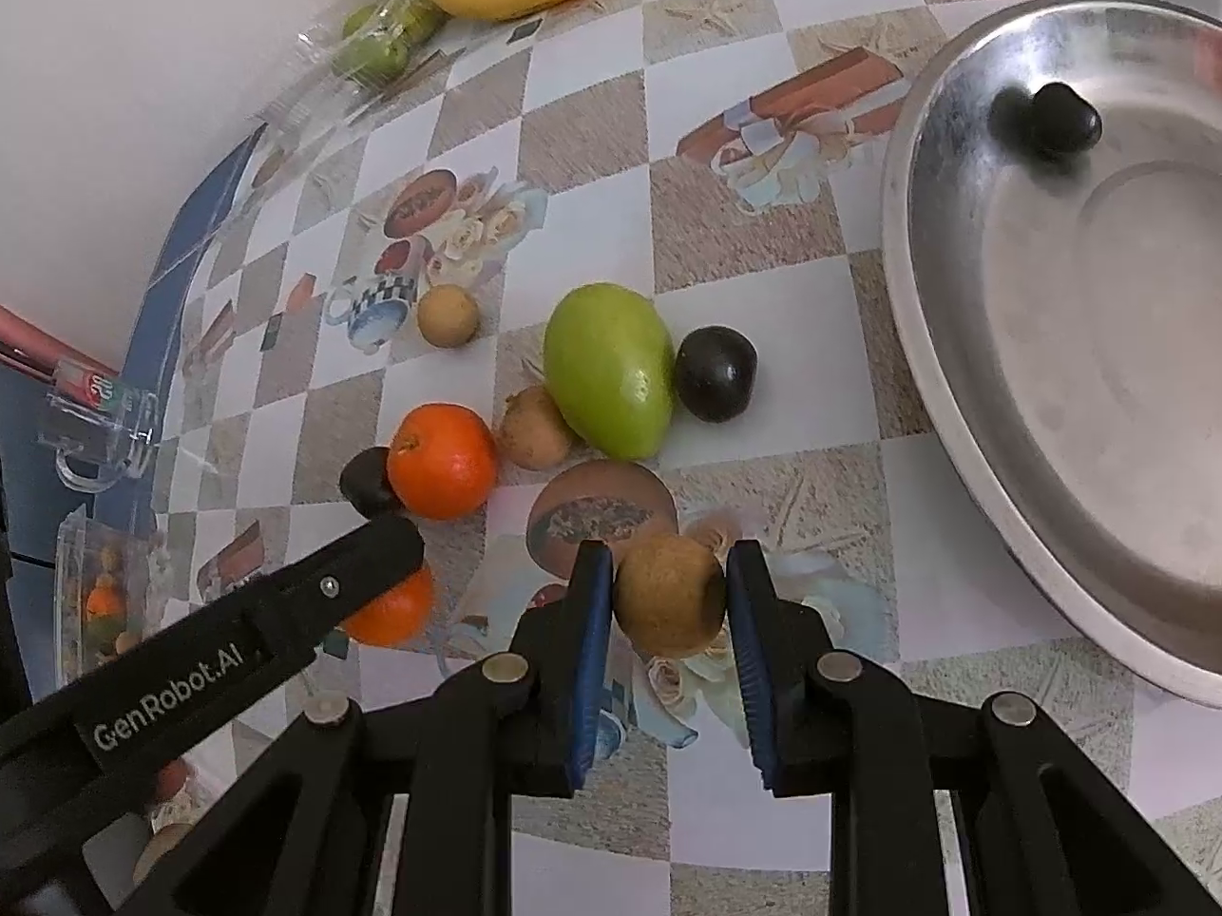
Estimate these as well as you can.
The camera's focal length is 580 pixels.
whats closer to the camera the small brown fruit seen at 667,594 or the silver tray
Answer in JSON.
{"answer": "small brown fruit"}
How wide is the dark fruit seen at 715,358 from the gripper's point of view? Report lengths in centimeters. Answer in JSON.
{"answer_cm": 2}
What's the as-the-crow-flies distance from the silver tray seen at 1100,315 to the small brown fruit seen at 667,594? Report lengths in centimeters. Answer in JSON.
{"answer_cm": 15}
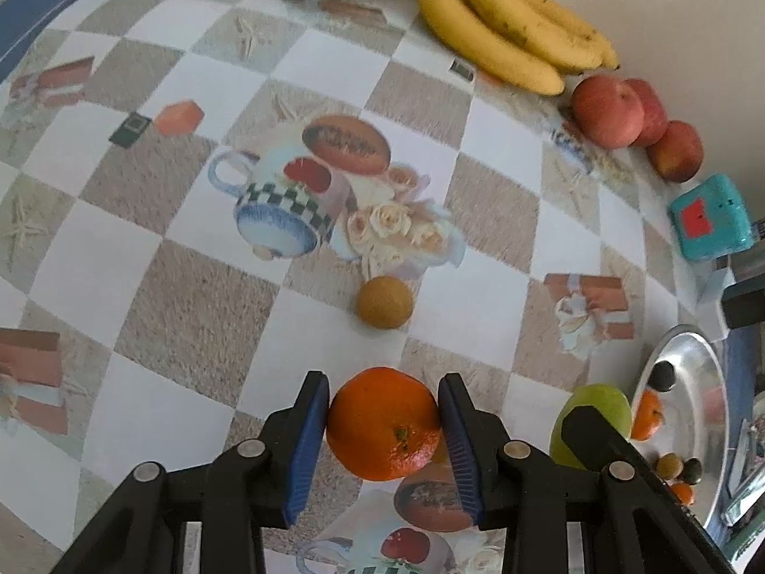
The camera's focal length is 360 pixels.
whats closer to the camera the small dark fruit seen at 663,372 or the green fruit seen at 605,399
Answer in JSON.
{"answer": "green fruit"}
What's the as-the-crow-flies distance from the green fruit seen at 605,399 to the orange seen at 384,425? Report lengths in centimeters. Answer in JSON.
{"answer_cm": 10}
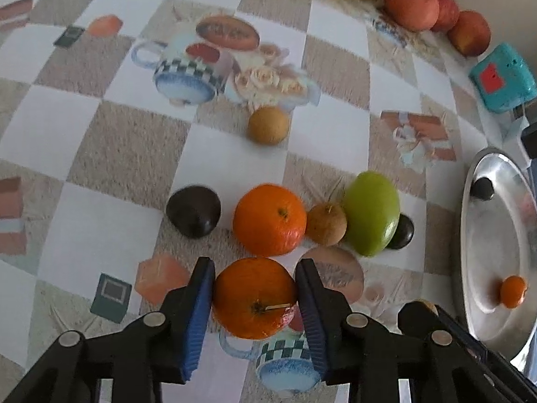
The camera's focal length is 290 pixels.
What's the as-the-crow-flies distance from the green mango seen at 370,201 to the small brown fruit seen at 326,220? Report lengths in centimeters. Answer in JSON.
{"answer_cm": 3}
